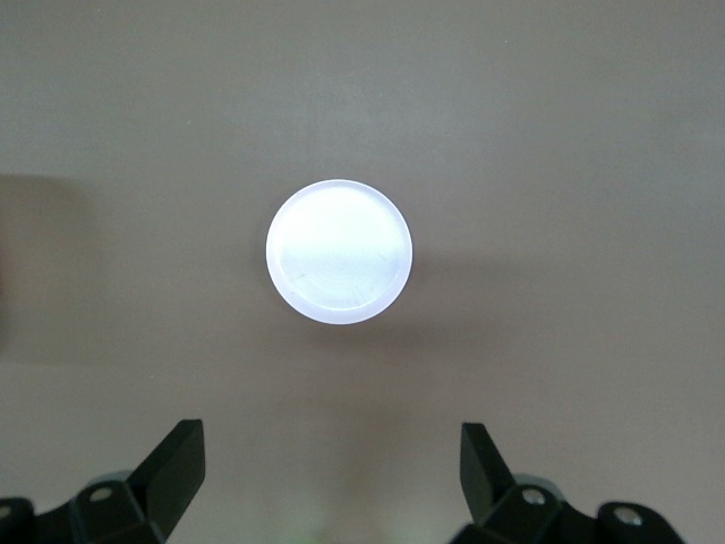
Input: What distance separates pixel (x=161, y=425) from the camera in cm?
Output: roughly 62.5 cm
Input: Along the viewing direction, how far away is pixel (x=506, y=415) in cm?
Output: roughly 61.0 cm
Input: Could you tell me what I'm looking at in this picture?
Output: A round, bright white object sits against a plain greyish surface, with two black gripper fingers reaching in from the bottom edge.
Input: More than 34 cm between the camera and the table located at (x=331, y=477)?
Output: yes
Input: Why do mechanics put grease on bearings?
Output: Grease reduces friction and wear so the moving parts turn smoothly and last longer.
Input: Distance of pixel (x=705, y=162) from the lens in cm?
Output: roughly 54.4 cm
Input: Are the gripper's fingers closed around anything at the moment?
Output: No, the two fingers are apart with nothing between them.
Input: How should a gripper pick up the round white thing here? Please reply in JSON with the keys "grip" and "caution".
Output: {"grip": "Center the open jaws over it and close them gently on opposite sides of its rim.", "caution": "Use light force at first, since its material and weight aren't clear from the picture."}
